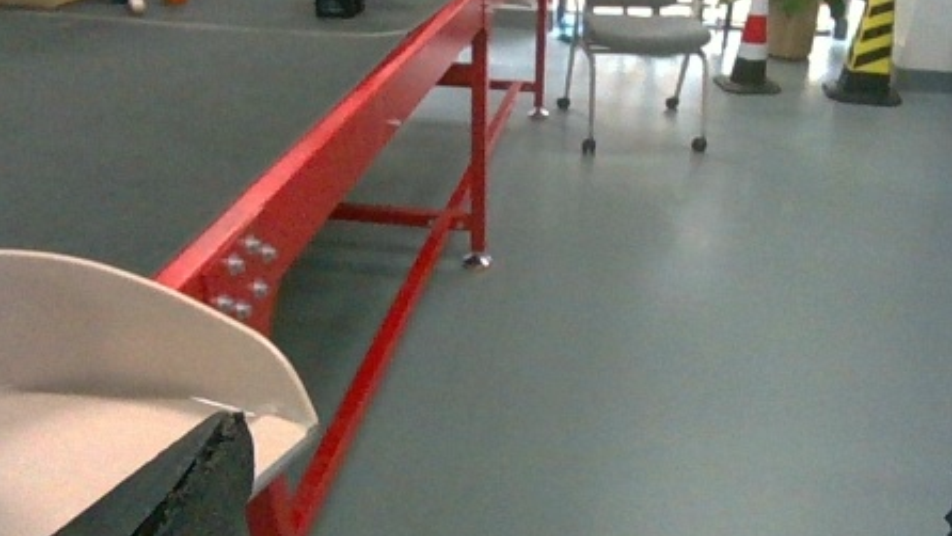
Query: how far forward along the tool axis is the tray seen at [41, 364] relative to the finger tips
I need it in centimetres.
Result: around 18.7 centimetres
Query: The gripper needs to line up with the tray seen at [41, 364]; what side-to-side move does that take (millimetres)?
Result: left: 204 millimetres
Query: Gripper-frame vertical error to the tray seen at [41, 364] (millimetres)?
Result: down: 133 millimetres
